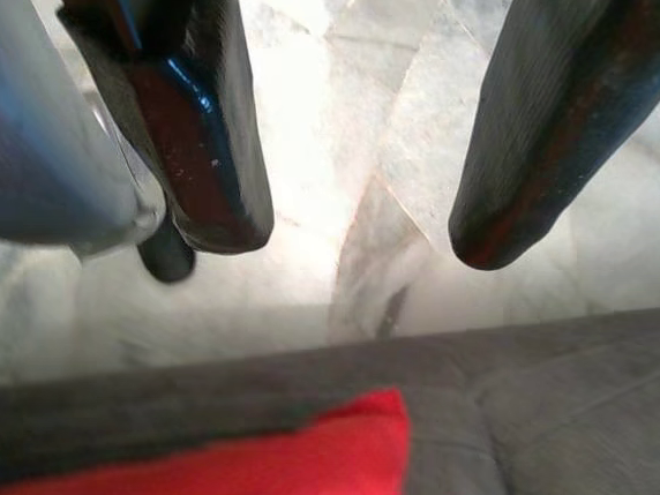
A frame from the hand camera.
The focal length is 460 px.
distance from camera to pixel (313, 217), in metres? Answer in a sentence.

The z-distance from the camera to pixel (313, 217) is 0.652 m.

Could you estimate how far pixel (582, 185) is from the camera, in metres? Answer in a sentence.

Along the camera's viewing axis, pixel (582, 185) is 0.069 m out.

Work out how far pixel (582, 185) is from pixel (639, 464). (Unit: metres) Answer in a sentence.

The Euclidean distance from pixel (582, 185) to pixel (639, 464) measures 0.288 m.

